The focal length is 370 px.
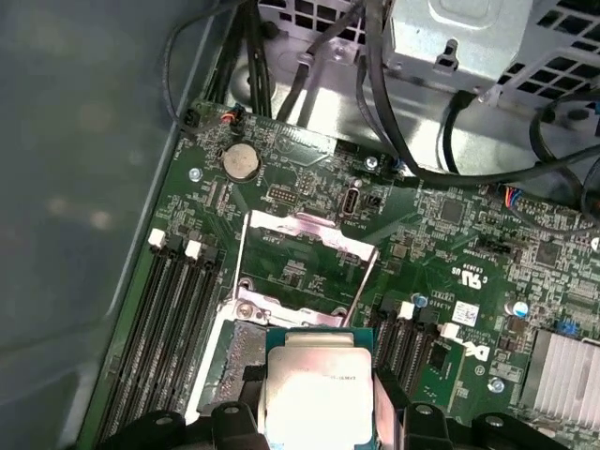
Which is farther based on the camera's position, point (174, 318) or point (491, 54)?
point (174, 318)

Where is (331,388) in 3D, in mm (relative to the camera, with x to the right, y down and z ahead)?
(13, 64, 149)

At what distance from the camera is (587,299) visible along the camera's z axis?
0.676 feet

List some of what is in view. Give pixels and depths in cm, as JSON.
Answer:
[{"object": "cpu cover", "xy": [309, 224], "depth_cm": 20.9}]

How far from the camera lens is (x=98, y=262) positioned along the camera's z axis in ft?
0.580

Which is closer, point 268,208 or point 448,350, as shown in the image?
point 448,350

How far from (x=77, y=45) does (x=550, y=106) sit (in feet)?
0.786

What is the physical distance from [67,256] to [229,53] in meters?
0.157

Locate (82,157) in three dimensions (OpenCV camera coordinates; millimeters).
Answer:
(-84, -28, 144)

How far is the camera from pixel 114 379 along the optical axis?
204mm

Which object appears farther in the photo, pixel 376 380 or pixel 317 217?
pixel 317 217

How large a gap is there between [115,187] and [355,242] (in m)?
0.126

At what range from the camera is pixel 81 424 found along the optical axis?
8.01 inches

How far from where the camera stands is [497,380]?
201mm

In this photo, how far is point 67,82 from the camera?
0.125 m

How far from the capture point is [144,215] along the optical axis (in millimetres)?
207

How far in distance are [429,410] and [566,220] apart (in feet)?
0.539

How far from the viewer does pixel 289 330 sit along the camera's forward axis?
155 millimetres
